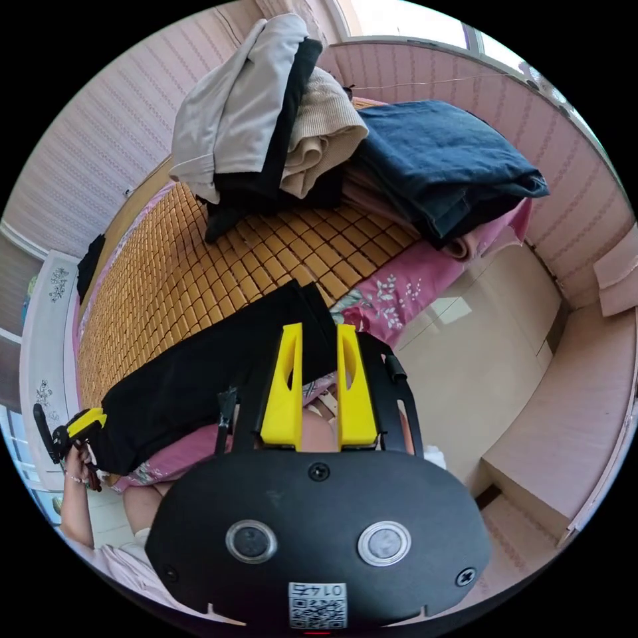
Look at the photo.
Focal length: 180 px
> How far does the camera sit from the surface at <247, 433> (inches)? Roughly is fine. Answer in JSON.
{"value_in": 2}
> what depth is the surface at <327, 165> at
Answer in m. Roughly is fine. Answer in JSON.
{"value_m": 0.23}
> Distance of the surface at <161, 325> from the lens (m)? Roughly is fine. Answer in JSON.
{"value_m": 0.34}
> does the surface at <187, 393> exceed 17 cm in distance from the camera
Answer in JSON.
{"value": true}
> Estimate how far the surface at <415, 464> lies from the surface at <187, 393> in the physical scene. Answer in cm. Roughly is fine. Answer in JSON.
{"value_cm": 37}
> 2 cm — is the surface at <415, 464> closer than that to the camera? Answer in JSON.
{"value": false}
